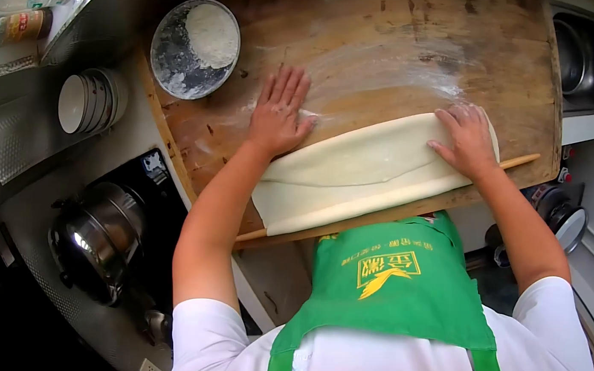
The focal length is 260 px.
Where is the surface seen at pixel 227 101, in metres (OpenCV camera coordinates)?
(-0.147, -0.173, 0.514)

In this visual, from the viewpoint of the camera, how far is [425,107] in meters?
0.454

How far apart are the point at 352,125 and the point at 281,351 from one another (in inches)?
16.32

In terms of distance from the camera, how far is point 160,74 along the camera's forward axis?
435 millimetres

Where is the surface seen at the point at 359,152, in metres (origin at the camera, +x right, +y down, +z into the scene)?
(0.126, -0.068, 0.520)

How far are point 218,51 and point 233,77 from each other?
0.215 ft

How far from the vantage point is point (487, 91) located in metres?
0.416

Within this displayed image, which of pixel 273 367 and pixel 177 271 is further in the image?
pixel 177 271

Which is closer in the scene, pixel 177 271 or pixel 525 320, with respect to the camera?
pixel 525 320

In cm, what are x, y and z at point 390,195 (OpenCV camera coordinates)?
(19.8, 2.1, 53.6)

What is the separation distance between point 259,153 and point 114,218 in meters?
0.441

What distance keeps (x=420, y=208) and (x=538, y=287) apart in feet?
1.187

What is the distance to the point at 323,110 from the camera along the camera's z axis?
48.9cm

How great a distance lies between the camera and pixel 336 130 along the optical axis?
514 millimetres

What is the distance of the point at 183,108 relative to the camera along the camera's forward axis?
0.529 metres

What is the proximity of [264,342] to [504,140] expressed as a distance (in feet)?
2.023

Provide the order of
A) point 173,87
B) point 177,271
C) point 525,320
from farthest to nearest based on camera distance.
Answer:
1. point 173,87
2. point 177,271
3. point 525,320

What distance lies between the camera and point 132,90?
0.571 meters

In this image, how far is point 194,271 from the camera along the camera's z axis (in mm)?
319

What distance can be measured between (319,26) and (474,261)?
1.473 meters

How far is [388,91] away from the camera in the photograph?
0.458 metres

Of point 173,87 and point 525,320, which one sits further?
point 173,87

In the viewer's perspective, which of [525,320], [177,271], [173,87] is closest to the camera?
[525,320]
